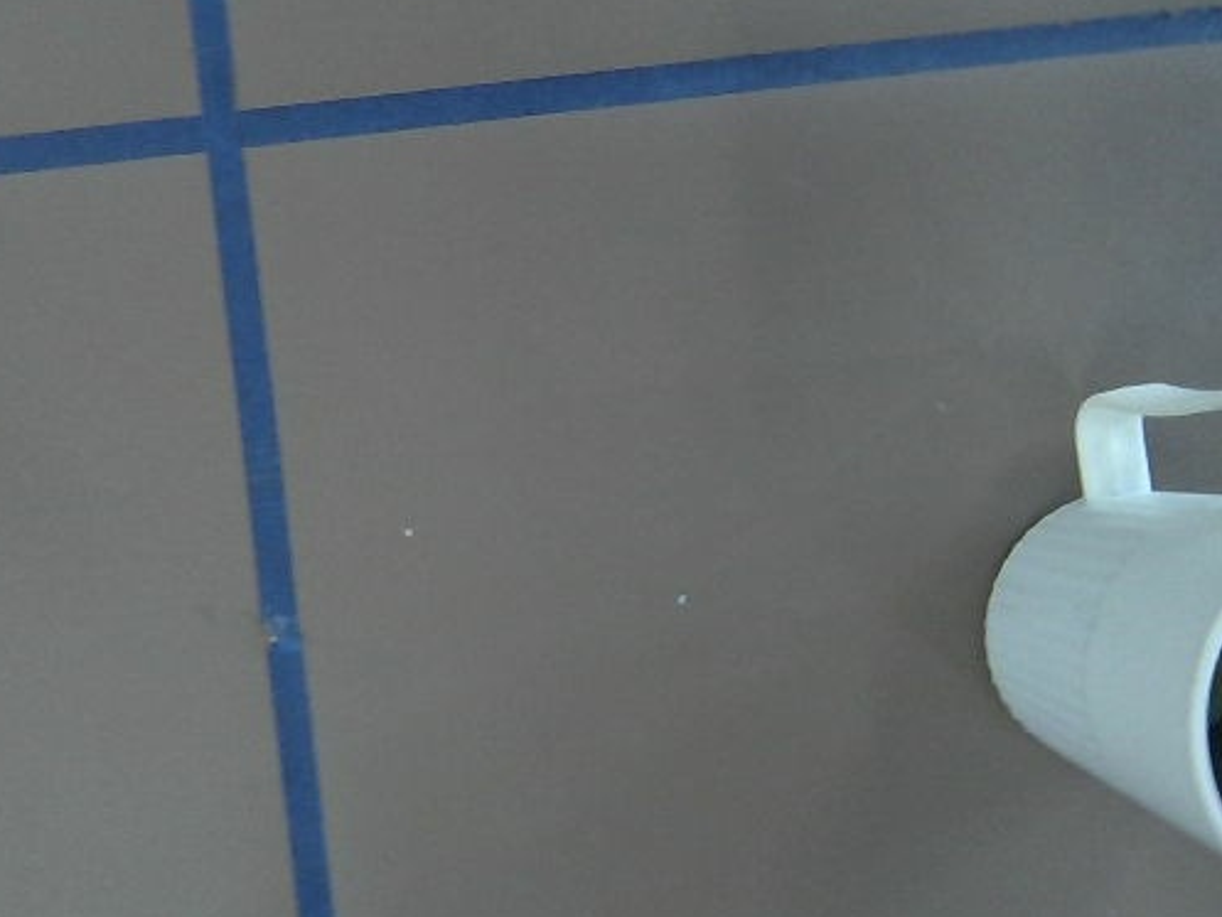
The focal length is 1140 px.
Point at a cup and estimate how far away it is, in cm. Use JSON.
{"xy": [1147, 606], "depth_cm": 25.6}
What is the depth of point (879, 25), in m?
0.317
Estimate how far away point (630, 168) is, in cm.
31.4
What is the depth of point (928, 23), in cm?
31.8
